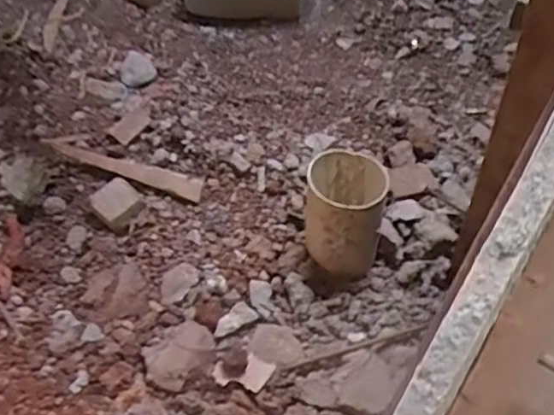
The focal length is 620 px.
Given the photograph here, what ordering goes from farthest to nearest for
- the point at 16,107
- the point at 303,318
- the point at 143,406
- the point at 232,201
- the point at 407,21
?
the point at 407,21
the point at 16,107
the point at 232,201
the point at 303,318
the point at 143,406

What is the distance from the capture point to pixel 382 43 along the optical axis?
0.979 m

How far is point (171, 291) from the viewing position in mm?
724

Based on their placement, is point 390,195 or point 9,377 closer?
point 9,377

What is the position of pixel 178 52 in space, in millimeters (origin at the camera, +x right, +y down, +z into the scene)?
(-155, -244, 972)

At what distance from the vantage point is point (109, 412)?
642 millimetres

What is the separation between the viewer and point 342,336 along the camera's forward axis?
70.2cm

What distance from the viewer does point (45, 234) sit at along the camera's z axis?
0.784 m

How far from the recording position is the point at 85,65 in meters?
0.961

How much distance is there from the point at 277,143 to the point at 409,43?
300 millimetres

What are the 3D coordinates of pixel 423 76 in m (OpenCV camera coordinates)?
(0.222, -0.199, 0.935)

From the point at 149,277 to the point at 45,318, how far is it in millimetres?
124

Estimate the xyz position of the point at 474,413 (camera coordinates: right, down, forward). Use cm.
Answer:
(13.4, 14.0, 42.0)

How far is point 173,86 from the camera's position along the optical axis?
0.919 m

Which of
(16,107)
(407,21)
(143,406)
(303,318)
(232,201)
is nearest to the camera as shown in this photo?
(143,406)

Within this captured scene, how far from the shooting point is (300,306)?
0.710m

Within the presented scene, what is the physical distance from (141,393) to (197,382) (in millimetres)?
59

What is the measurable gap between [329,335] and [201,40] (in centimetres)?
54.4

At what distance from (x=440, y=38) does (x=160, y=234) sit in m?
0.554

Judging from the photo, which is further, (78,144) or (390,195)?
(78,144)

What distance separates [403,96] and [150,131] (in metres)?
0.366

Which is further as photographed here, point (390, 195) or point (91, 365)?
point (390, 195)

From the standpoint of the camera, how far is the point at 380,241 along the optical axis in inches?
29.41
